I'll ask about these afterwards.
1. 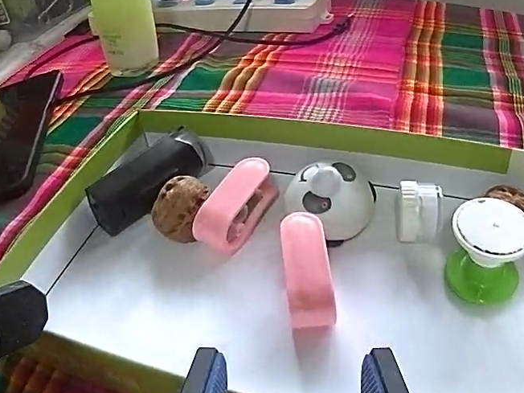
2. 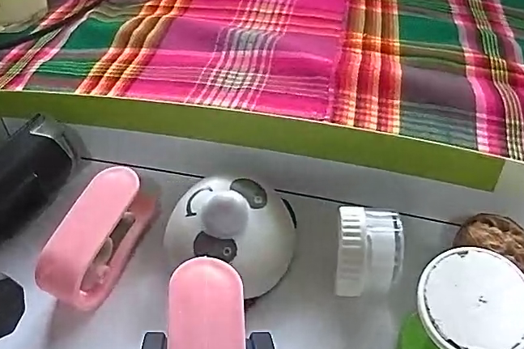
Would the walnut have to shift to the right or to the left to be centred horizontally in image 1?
right
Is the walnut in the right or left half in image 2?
right
